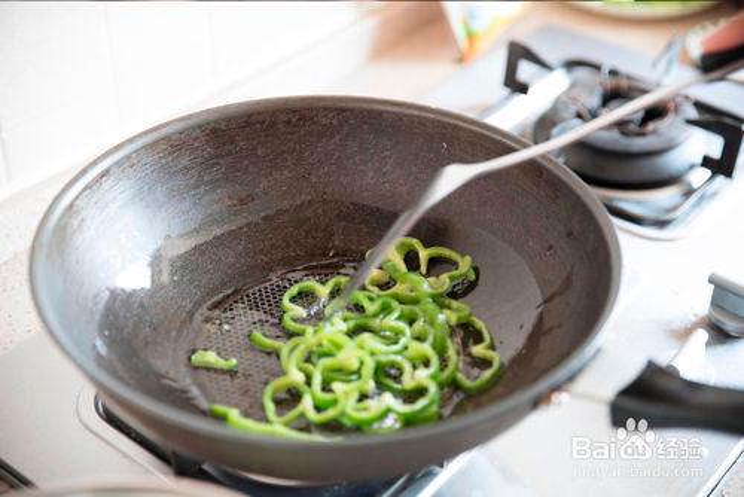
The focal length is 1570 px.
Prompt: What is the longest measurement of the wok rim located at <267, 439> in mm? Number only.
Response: 298

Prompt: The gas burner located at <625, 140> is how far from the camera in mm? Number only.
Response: 1115

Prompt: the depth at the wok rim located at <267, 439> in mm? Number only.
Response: 768

